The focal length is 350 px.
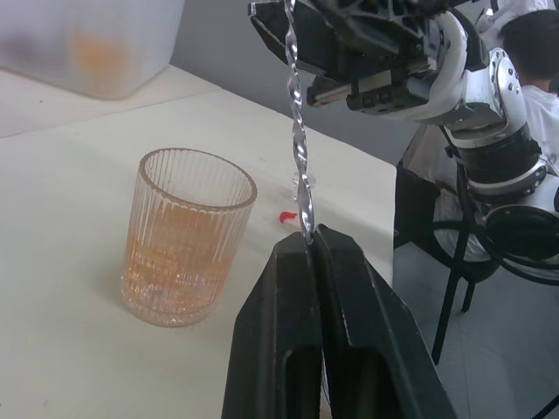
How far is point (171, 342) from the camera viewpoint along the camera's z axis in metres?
0.21

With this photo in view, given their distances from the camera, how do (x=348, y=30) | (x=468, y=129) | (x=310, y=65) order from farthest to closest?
(x=468, y=129)
(x=310, y=65)
(x=348, y=30)

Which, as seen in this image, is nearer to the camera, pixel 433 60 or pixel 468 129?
pixel 433 60

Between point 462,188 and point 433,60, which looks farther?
point 462,188

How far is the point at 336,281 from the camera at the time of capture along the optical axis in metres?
0.07

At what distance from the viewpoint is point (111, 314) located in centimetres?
21.3

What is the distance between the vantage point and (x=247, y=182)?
0.750 feet

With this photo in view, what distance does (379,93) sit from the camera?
0.620 ft

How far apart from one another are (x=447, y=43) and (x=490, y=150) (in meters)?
0.11

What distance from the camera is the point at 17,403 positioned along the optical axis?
0.16 metres

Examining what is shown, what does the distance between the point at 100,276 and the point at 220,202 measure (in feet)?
0.32

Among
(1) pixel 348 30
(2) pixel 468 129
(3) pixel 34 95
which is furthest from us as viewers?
(3) pixel 34 95

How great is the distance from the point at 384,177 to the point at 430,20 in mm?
465

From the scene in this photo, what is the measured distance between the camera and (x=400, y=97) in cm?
18.6

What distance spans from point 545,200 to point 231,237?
10.05 inches

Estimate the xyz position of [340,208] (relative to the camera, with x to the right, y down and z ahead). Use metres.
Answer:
(0.078, 0.000, 0.453)

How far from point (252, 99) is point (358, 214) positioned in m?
0.41

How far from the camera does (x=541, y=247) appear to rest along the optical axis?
11.22 inches

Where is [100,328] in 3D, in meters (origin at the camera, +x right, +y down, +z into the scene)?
(-0.107, 0.071, 0.202)

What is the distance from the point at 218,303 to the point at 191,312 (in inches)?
1.12

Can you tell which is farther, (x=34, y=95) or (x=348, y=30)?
(x=34, y=95)

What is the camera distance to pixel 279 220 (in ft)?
1.22

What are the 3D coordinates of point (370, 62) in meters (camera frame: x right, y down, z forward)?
(0.050, -0.080, 0.189)
